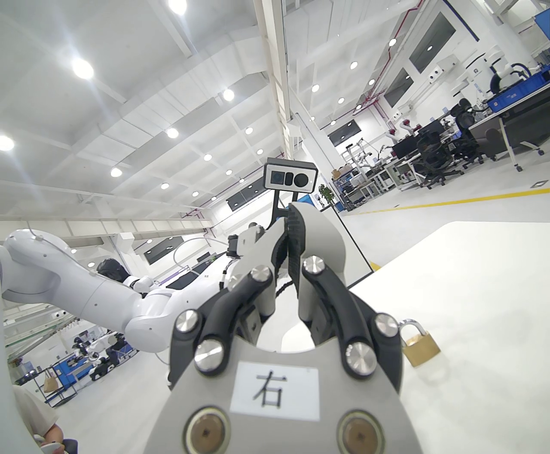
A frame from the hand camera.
The camera is separated from the table at x=481, y=275 by 0.3m.
The spot at x=202, y=172 has a depth from the camera of 5.7m.
The estimated distance from the table at x=481, y=275 to the spot at x=129, y=133 is 4.5m.
The z-distance from the camera to the spot at x=423, y=400 is 0.2m.
As the crow flies, the spot at x=415, y=361 to the spot at x=223, y=90 is 4.7m.
